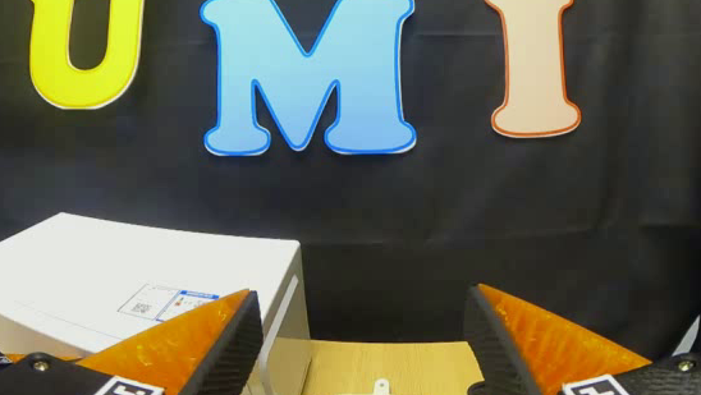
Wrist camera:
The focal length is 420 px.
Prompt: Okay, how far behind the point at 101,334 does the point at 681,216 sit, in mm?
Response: About 238 mm.

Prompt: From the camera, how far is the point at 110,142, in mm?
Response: About 630 mm.

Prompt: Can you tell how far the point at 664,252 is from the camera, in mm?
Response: About 575 mm.

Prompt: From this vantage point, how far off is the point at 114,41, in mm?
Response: About 574 mm.

